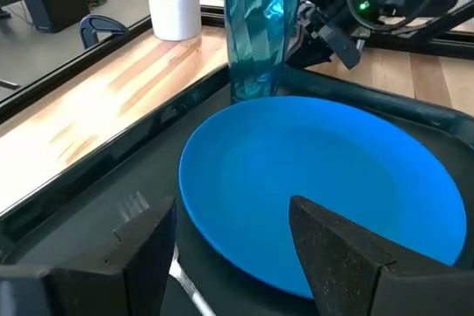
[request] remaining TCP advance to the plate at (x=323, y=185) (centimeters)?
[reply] Still 15.4 cm.
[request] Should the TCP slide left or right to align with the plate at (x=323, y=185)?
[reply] Right.
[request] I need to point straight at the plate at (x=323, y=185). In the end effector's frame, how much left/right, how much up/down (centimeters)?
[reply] Go 9.8 cm right and 6.1 cm down.
